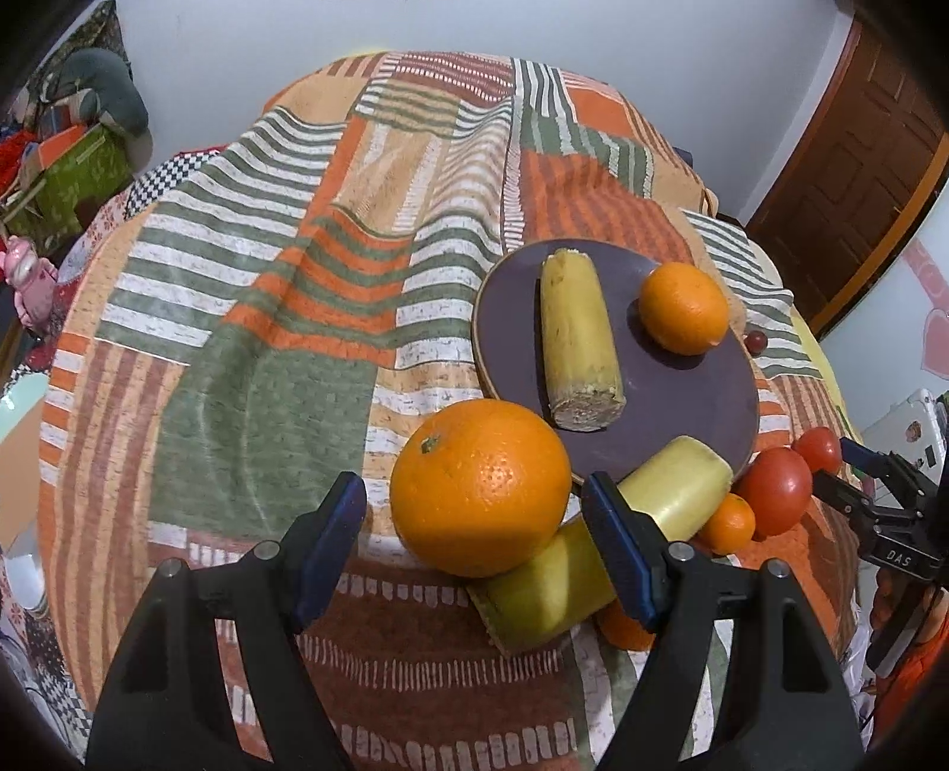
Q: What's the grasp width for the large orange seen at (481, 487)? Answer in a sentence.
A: The true width of the large orange seen at (481, 487) is 60 millimetres.
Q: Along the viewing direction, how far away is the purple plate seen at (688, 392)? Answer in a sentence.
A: From the look of it, the purple plate seen at (688, 392) is 206 millimetres from the camera.
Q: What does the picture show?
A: A gripper reaches toward an orange beside a dark plate, with more round fruit and pale yellow-green cylindrical pieces on a striped patterned cloth.
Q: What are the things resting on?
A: A patterned, striped cloth
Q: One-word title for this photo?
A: Produce
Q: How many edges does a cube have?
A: A cube has 12 edges.
